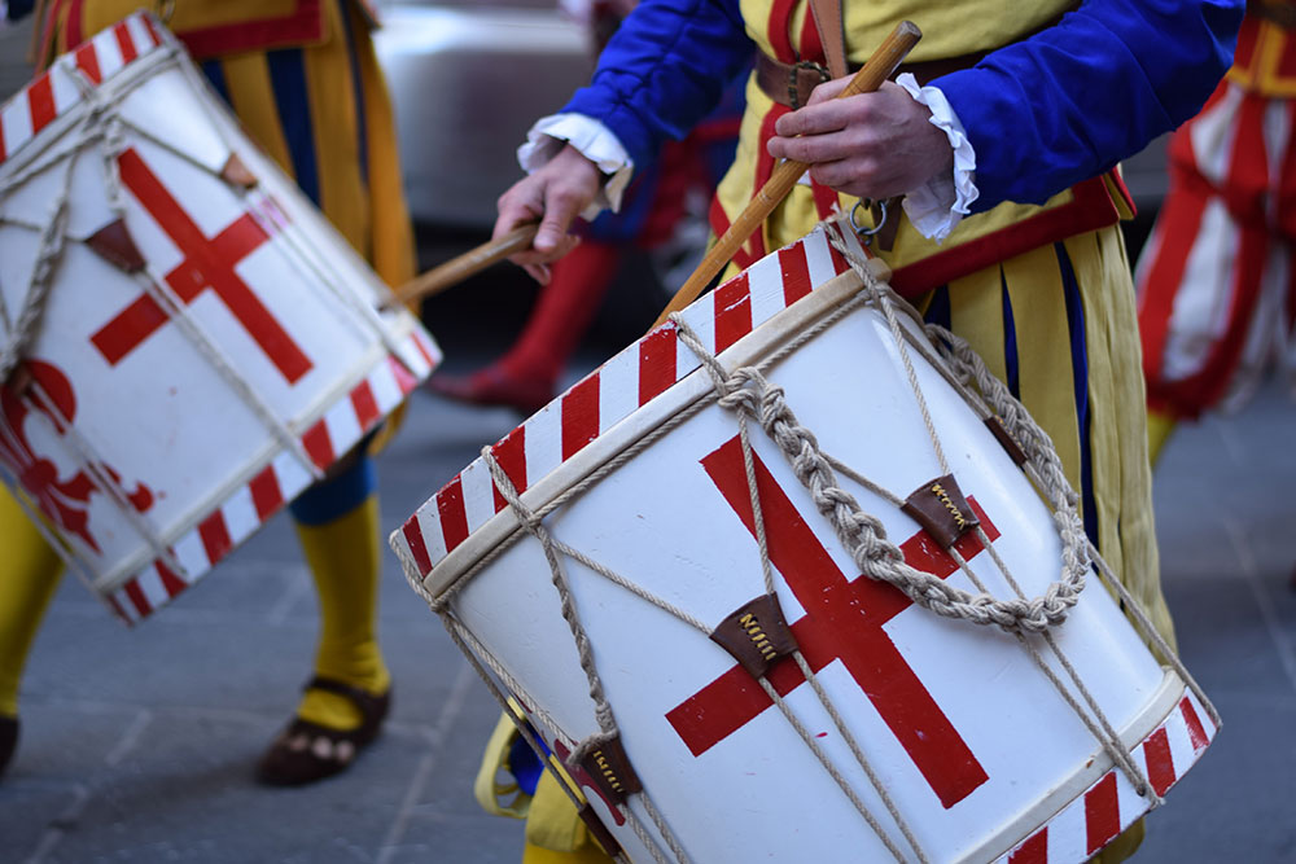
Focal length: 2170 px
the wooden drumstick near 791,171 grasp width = 2 cm
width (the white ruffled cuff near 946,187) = 5 cm
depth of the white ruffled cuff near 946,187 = 155 cm
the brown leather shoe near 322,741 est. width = 10 cm
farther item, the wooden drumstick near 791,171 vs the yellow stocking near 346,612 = the yellow stocking
